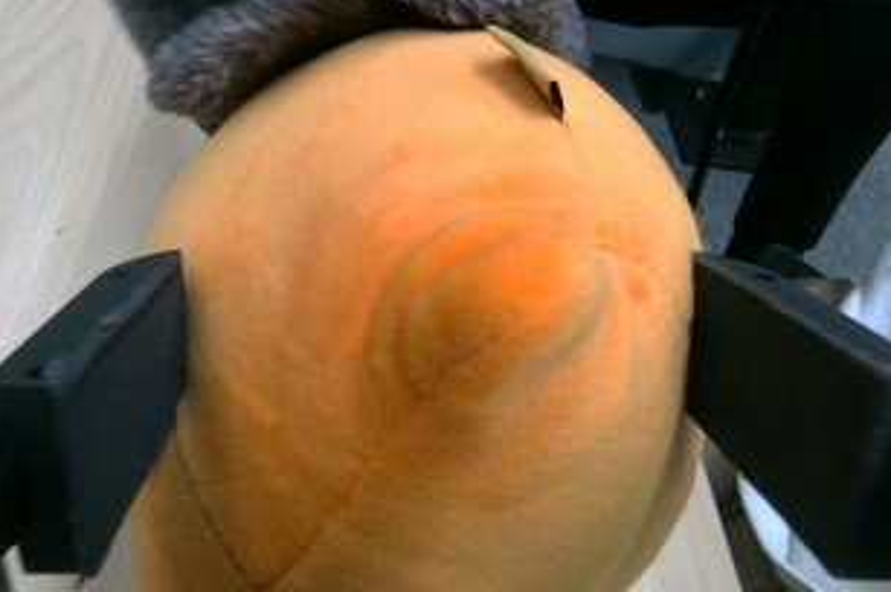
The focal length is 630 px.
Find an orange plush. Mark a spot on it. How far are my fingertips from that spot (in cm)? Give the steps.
Where the fingertips would meet: pixel (430, 255), depth ≈ 11.2 cm
Orange plush: pixel (436, 439), depth ≈ 7.5 cm
Ahead = object depth - fingertip depth = 7.5 - 11.2 = -3.7 cm
Right of the fingertips ≈ -0.2 cm
Down from the fingertips ≈ 2.1 cm
Total distance = √(ahead² + right² + down²) = √((-3.7)² + (-0.2)² + 2.1²) = 4.3 cm
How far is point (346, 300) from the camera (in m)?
0.080
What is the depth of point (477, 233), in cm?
7.7
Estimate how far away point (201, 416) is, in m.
0.089
